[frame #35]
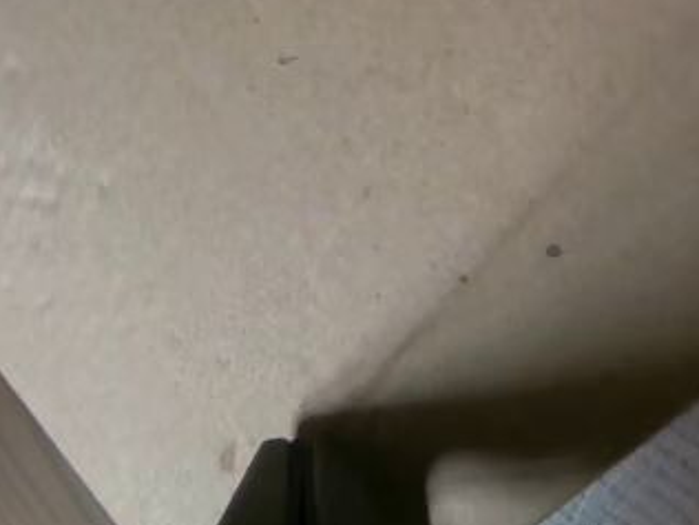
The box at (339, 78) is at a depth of 8.7 cm.
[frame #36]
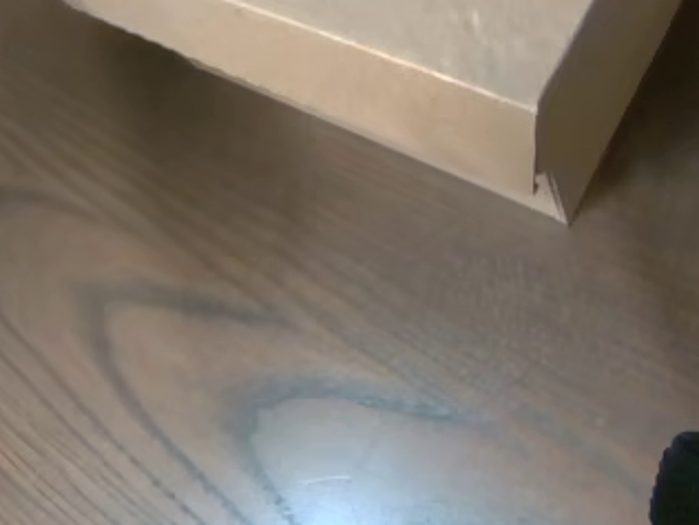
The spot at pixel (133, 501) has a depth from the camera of 31.2 cm.
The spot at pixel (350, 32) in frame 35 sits 8.6 cm from the camera.
